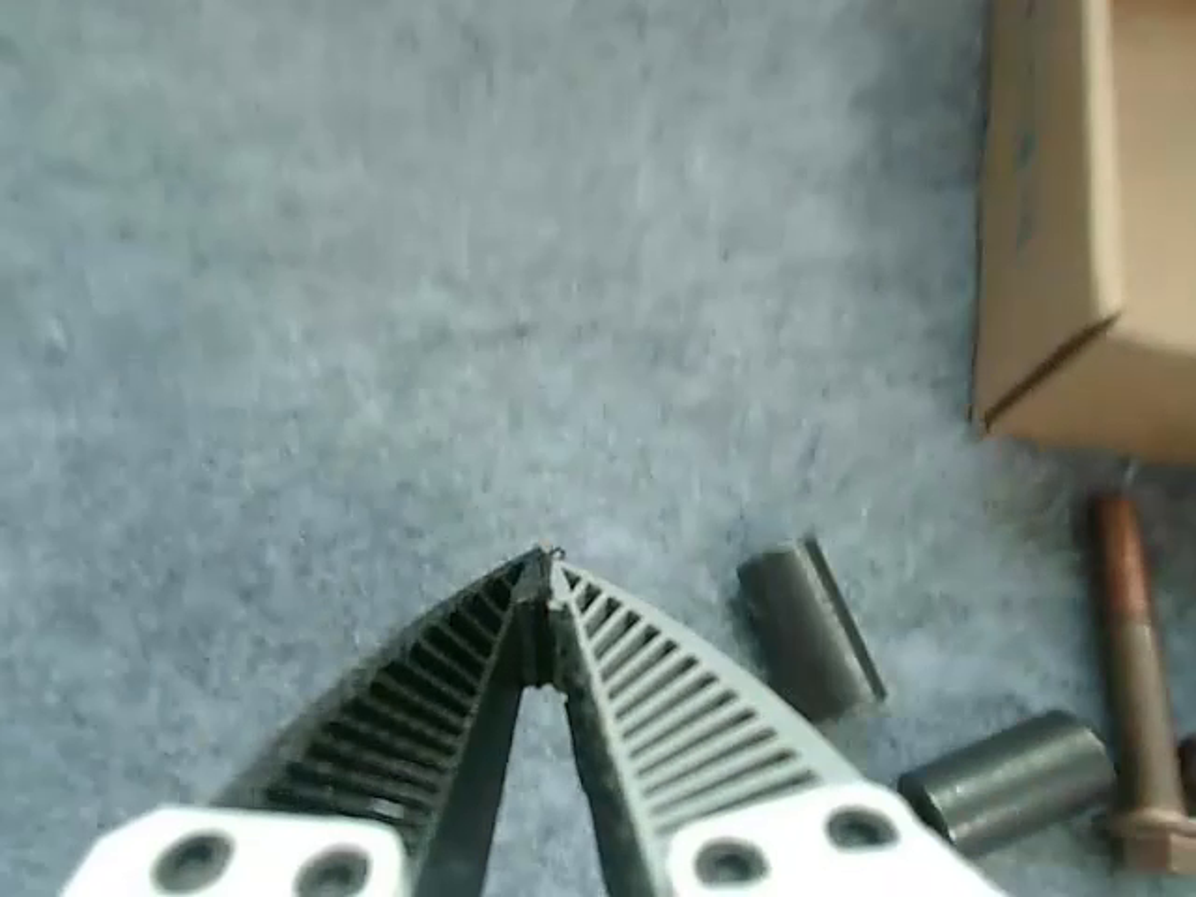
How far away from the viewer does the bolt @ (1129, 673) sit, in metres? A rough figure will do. About 0.16 m.
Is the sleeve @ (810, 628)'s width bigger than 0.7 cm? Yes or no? yes
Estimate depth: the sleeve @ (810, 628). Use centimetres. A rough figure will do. Roughly 16 cm from the viewpoint.
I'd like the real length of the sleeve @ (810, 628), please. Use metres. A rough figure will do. It's about 0.03 m long.
